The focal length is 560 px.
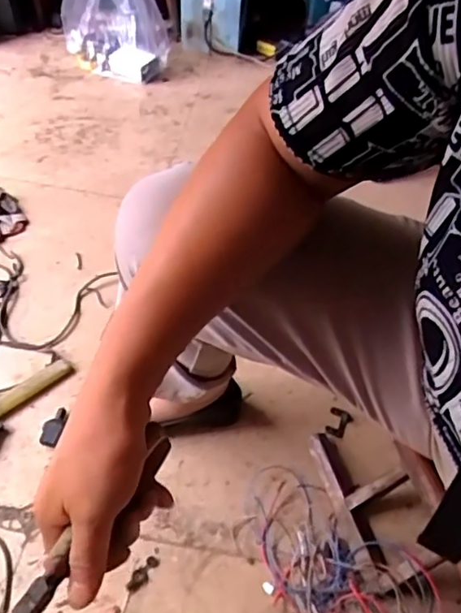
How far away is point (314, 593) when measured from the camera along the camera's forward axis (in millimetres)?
721

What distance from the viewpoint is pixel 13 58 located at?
1.396 meters

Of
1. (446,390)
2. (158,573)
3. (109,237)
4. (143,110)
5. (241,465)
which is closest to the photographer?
(446,390)

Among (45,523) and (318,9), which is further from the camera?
(318,9)

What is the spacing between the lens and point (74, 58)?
4.601 ft

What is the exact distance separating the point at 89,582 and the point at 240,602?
1.471 feet

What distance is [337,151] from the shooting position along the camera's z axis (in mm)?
343

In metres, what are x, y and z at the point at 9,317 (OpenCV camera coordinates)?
(-0.366, 0.018, 0.944)

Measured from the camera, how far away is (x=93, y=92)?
1338mm

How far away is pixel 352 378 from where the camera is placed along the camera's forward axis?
497 mm

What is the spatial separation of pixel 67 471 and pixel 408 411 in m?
0.297

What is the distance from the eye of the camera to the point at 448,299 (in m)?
0.311

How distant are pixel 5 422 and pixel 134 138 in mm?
698

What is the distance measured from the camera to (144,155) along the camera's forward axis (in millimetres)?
1224

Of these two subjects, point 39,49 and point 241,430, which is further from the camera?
point 39,49

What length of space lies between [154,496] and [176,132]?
1.022 metres

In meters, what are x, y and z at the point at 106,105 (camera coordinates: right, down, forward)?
(-0.289, -0.473, 1.297)

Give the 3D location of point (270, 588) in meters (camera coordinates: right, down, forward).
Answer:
(0.051, 0.354, 0.731)

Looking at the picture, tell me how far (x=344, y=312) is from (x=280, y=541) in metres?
0.431

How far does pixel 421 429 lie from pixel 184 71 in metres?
1.240

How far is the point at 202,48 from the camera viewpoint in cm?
148.4

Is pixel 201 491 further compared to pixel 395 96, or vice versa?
pixel 201 491

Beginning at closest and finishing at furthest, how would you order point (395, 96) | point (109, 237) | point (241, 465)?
point (395, 96)
point (241, 465)
point (109, 237)
